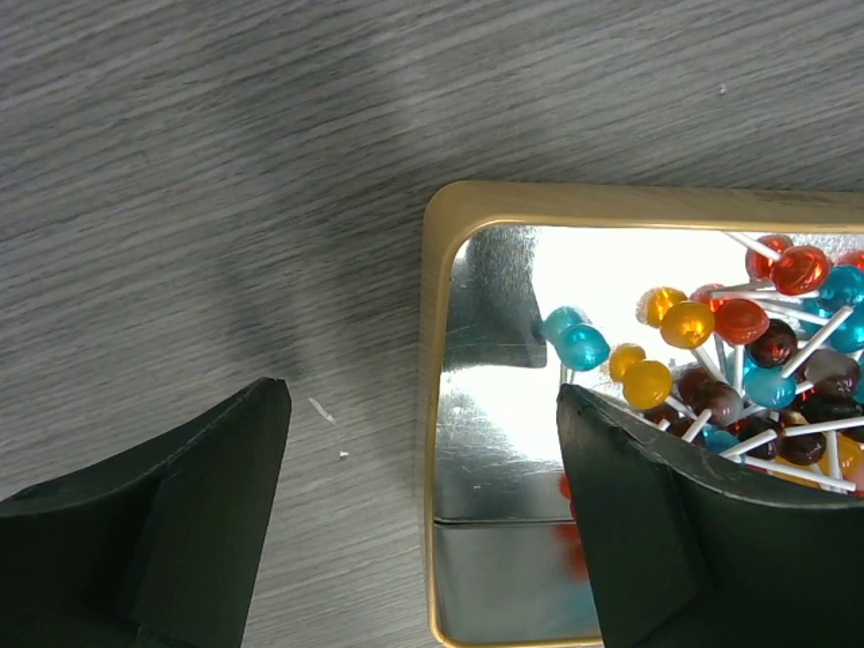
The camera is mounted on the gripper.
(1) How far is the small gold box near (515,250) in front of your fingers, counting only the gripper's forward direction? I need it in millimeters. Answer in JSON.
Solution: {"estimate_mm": 21}
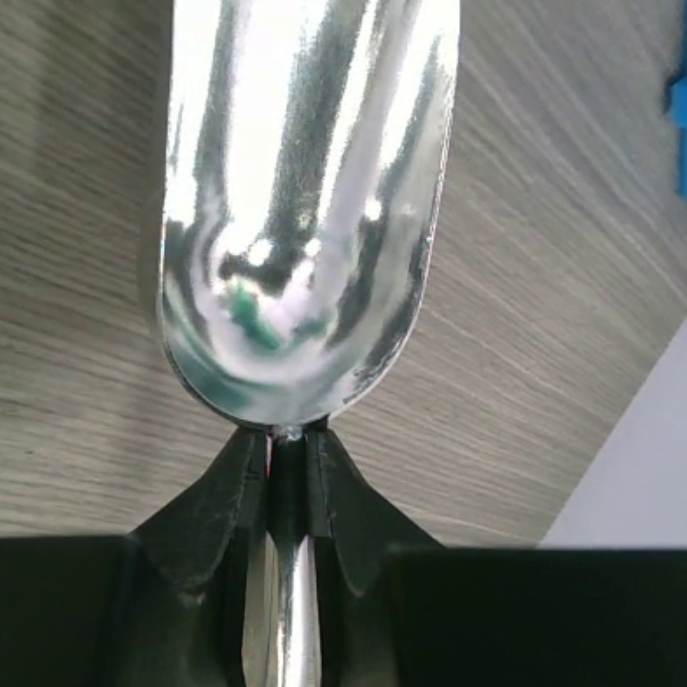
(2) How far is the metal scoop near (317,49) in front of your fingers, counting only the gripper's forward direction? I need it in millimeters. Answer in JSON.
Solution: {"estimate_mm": 31}
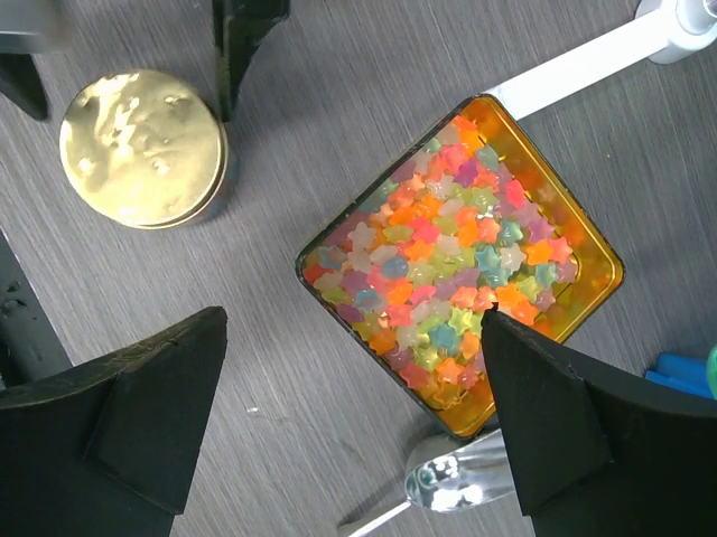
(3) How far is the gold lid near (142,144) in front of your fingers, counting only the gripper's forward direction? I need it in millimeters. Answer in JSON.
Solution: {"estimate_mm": 114}
